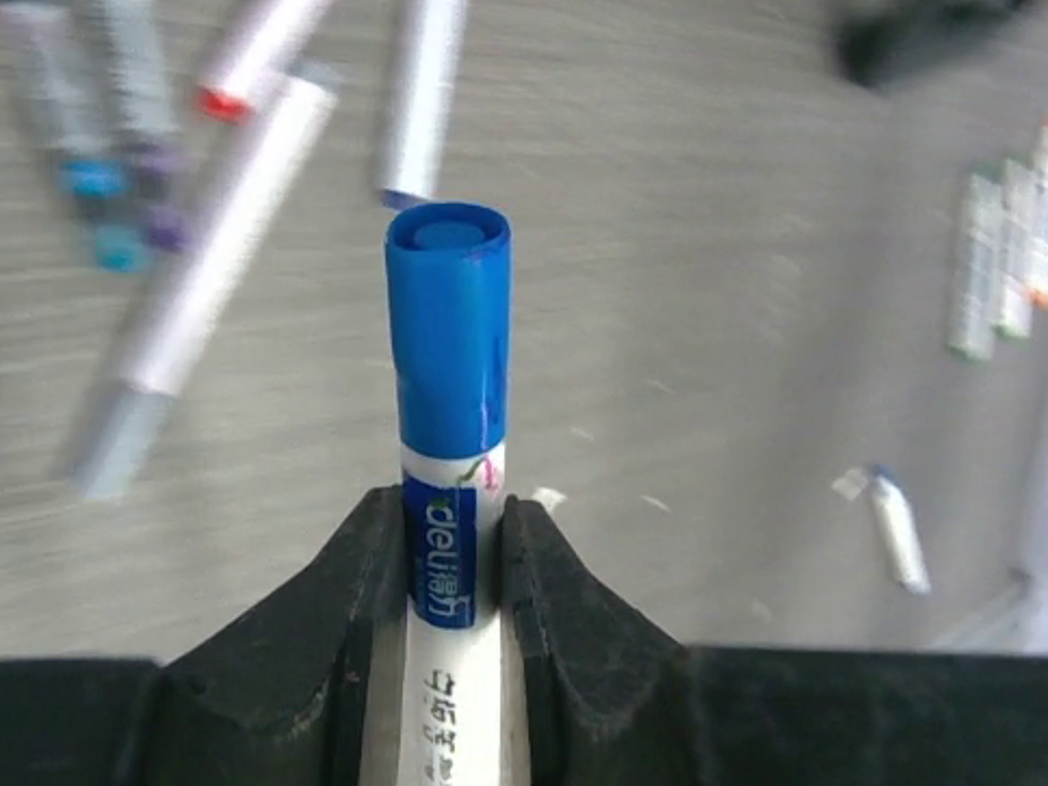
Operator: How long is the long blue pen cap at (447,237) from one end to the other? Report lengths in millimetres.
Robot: Around 33 mm.
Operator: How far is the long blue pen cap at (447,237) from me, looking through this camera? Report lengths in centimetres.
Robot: Around 11.1 cm.
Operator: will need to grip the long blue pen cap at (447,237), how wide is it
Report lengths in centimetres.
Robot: Around 1.5 cm.
